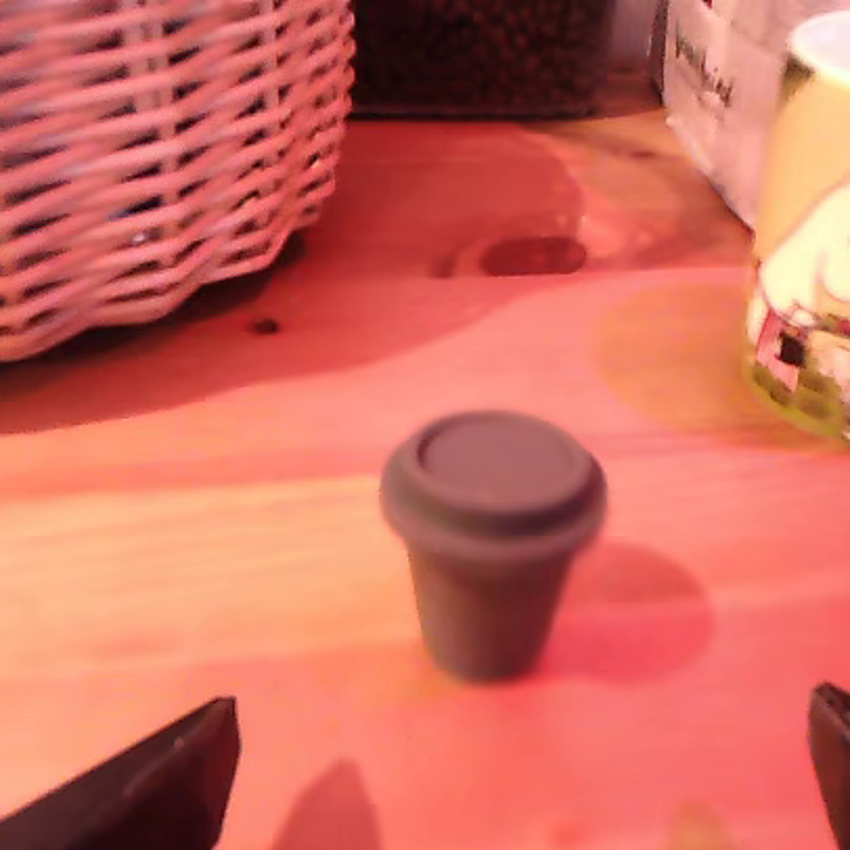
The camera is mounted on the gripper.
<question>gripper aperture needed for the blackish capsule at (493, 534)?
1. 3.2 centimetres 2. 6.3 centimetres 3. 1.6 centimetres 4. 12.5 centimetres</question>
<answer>1</answer>
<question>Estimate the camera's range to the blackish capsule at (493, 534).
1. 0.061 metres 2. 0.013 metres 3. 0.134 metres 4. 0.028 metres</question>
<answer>3</answer>
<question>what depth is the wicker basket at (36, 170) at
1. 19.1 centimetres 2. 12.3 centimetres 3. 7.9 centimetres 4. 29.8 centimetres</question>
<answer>1</answer>
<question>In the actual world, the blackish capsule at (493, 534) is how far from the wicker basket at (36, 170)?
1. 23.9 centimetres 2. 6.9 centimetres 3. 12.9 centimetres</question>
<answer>3</answer>
